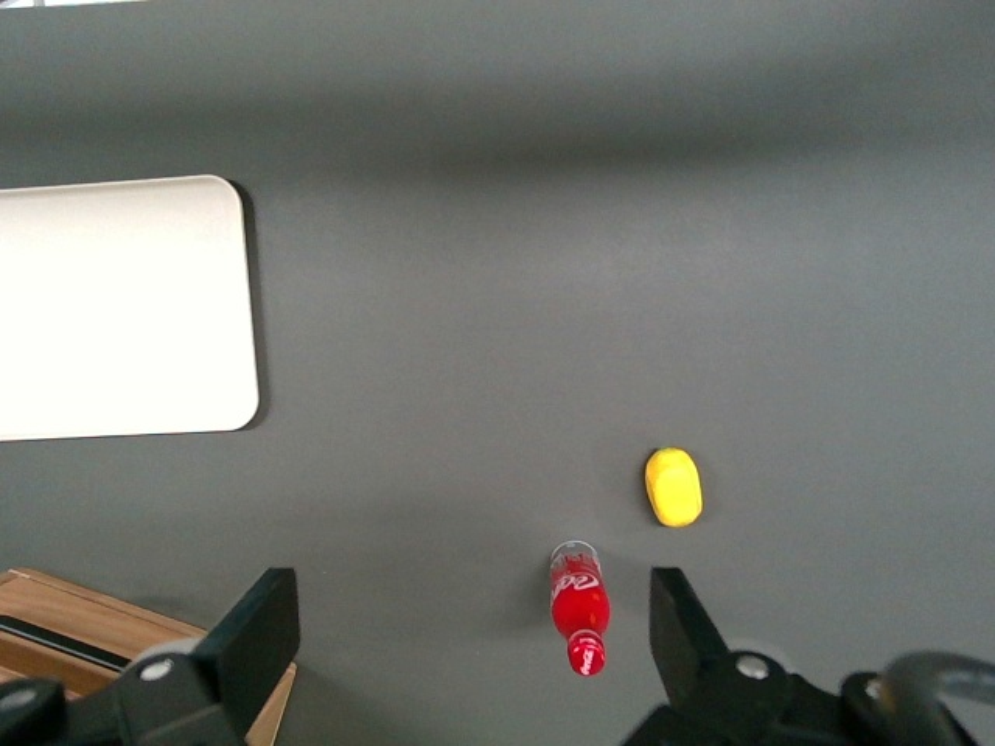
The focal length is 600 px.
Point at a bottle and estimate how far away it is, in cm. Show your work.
Position in the image: (579, 610)
Edges: (550, 609), (609, 607)
Apparent span = sqrt((609 - 550)**2 + (609 - 607)**2) = 59 px
True span ~ 5.2 cm
Depth = focal length * true span / apparent span = 600 * 5.2 / 59 = 52.9 cm
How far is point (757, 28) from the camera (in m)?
0.587
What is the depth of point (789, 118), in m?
0.592
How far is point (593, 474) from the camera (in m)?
0.631
